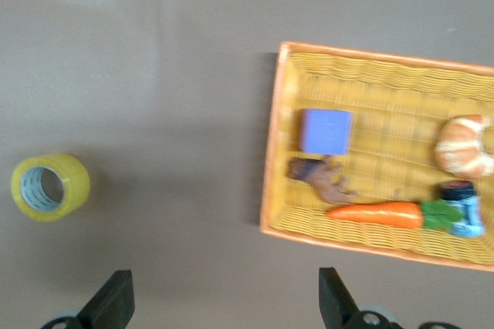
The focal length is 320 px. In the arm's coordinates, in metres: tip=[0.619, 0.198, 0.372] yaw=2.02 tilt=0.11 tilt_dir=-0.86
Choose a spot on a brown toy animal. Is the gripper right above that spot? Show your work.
Brown toy animal: pixel (314, 172)
Spot straight below the gripper: (263, 162)
Gap right in the picture ≈ 0.080 m
Gap up in the picture ≈ -0.011 m
Picture right, in the arm's axes = (cos(yaw), sin(yaw)) = (cos(2.02), sin(2.02)) = (-0.434, 0.901)
Picture up, in the arm's axes = (-sin(yaw), cos(yaw)) = (-0.901, -0.434)
Move = gap right · picture right + gap up · picture up = 0.080 · (-0.434, 0.901) + (-0.011) · (-0.901, -0.434) = (-0.025, 0.077) m
New position = tip + move = (0.619, 0.198) + (-0.025, 0.077) = (0.594, 0.275) m
Distance to move = √((-0.025)² + 0.077²) = 0.081 m
Lined up (within 0.02 m)? 0.081 ≥ 0.02, so no
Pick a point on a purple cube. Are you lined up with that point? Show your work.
Purple cube: pixel (325, 130)
Spot straight below the gripper: (263, 162)
Gap right in the picture ≈ 0.090 m
Gap up in the picture ≈ 0.056 m
Picture right, in the arm's axes = (cos(yaw), sin(yaw)) = (cos(2.02), sin(2.02)) = (-0.434, 0.901)
Picture up, in the arm's axes = (-sin(yaw), cos(yaw)) = (-0.901, -0.434)
Move = gap right · picture right + gap up · picture up = 0.090 · (-0.434, 0.901) + 0.056 · (-0.901, -0.434) = (-0.090, 0.057) m
New position = tip + move = (0.619, 0.198) + (-0.090, 0.057) = (0.529, 0.255) m
Distance to move = √((-0.090)² + 0.057²) = 0.107 m
Lined up (within 0.02 m)? 0.107 ≥ 0.02, so no
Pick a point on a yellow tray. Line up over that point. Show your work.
Yellow tray: pixel (399, 99)
Spot straight below the gripper: (263, 162)
Gap right in the picture ≈ 0.213 m
Gap up in the picture ≈ 0.101 m
Picture right, in the arm's axes = (cos(yaw), sin(yaw)) = (cos(2.02), sin(2.02)) = (-0.434, 0.901)
Picture up, in the arm's axes = (-sin(yaw), cos(yaw)) = (-0.901, -0.434)
Move = gap right · picture right + gap up · picture up = 0.213 · (-0.434, 0.901) + 0.101 · (-0.901, -0.434) = (-0.183, 0.148) m
New position = tip + move = (0.619, 0.198) + (-0.183, 0.148) = (0.436, 0.346) m
Distance to move = √((-0.183)² + 0.148²) = 0.235 m
Lined up to begin with (within 0.02 m)? 0.235 ≥ 0.02, so no
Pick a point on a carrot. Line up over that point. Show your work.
Carrot: pixel (399, 214)
Spot straight below the gripper: (263, 162)
Gap right in the picture ≈ 0.214 m
Gap up in the picture ≈ -0.078 m
Picture right, in the arm's axes = (cos(yaw), sin(yaw)) = (cos(2.02), sin(2.02)) = (-0.434, 0.901)
Picture up, in the arm's axes = (-sin(yaw), cos(yaw)) = (-0.901, -0.434)
Move = gap right · picture right + gap up · picture up = 0.214 · (-0.434, 0.901) + (-0.078) · (-0.901, -0.434) = (-0.023, 0.227) m
New position = tip + move = (0.619, 0.198) + (-0.023, 0.227) = (0.596, 0.425) m
Distance to move = √((-0.023)² + 0.227²) = 0.228 m
Lined up to begin with (within 0.02 m)? 0.228 ≥ 0.02, so no
